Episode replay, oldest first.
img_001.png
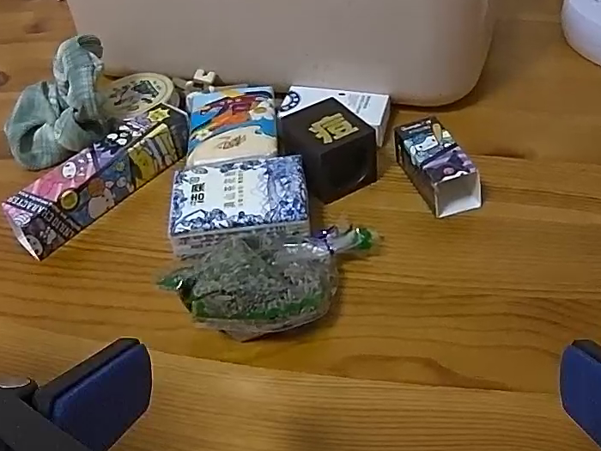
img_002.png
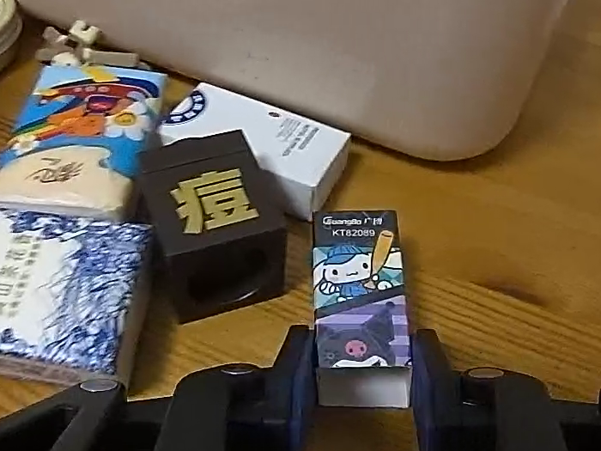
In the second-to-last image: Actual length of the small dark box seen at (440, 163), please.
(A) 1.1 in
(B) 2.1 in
B
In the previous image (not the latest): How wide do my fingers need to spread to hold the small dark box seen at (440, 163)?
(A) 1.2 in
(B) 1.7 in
A
